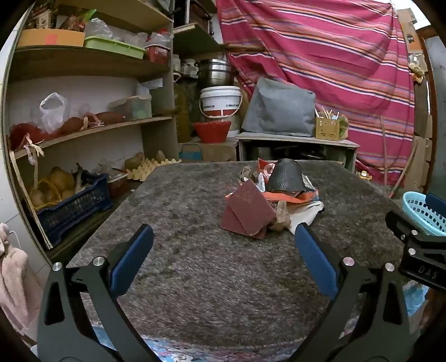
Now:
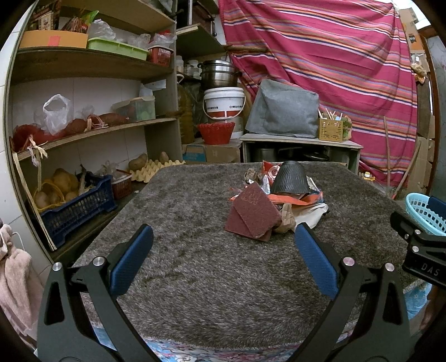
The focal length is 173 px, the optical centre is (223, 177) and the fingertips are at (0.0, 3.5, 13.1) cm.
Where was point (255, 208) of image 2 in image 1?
[249, 206]
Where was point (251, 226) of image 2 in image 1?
[245, 223]
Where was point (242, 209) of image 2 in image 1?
[236, 207]
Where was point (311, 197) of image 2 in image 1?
[306, 195]
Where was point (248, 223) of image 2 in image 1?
[243, 221]
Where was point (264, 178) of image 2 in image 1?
[260, 175]
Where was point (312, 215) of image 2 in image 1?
[307, 213]
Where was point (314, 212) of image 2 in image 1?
[309, 210]
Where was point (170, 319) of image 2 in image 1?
[164, 317]
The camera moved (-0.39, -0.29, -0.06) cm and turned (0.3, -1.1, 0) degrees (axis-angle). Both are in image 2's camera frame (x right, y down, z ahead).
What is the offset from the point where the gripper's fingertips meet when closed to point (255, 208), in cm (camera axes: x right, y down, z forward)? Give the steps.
Same point in image 1: (249, 206)
Lens distortion: small
With the camera's turn undone = (249, 206) rotated by (-0.3, 1.1, 0) degrees = (252, 207)
Disparity in x = 252 - 255 = -3 px, too small to triangulate
Depth ≈ 27.1 cm
Right of the camera ≈ 5.2 cm
Down from the camera ≈ 5.0 cm
From the fingertips = (right, down, depth) - fingertips = (5.2, 5.0, 27.1) - (0.0, 3.5, 13.1) = (5.2, 1.5, 14.0) cm
Is that point where the fingertips would close? no
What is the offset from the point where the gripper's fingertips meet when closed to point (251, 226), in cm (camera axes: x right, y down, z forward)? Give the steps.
Same point in image 1: (245, 223)
Lens distortion: small
With the camera's turn undone = (245, 223) rotated by (-0.3, 1.1, 0) degrees = (248, 224)
Disparity in x = 248 - 251 = -3 px, too small to triangulate
Depth ≈ 26.3 cm
Right of the camera ≈ 4.4 cm
Down from the camera ≈ 7.7 cm
From the fingertips = (right, down, depth) - fingertips = (4.4, 7.7, 26.3) - (0.0, 3.5, 13.1) = (4.4, 4.2, 13.2) cm
Is that point where the fingertips would close? no
